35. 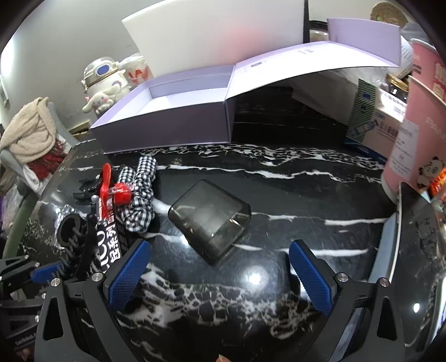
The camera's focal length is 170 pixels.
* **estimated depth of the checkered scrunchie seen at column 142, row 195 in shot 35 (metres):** 0.146
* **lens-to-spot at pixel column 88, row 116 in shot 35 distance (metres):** 0.698
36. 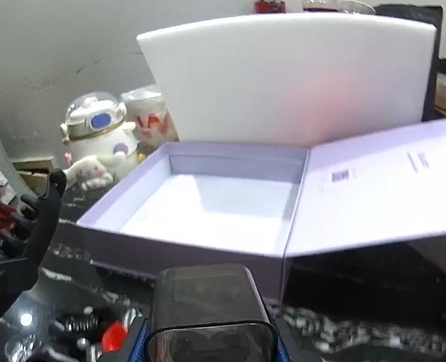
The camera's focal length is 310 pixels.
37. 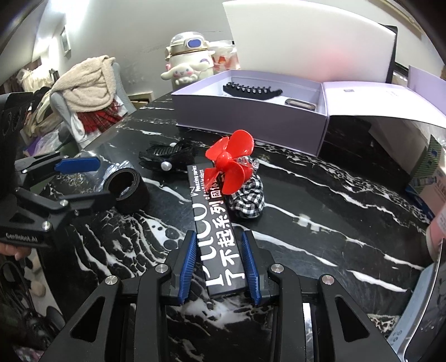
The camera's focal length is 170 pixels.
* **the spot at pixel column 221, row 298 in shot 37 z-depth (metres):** 0.101
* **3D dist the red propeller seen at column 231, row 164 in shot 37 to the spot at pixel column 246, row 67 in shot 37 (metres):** 0.347
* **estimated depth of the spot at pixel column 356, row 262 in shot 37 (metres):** 0.100
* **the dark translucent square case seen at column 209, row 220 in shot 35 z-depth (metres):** 0.107
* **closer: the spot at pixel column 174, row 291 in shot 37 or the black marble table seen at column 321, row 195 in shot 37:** spot at pixel column 174, row 291 in shot 37
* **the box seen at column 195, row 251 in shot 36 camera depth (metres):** 0.259
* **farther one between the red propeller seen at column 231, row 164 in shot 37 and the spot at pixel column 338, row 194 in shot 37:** spot at pixel column 338, row 194 in shot 37
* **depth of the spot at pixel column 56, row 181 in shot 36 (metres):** 0.161
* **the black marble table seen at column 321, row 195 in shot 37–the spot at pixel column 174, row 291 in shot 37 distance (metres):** 0.153
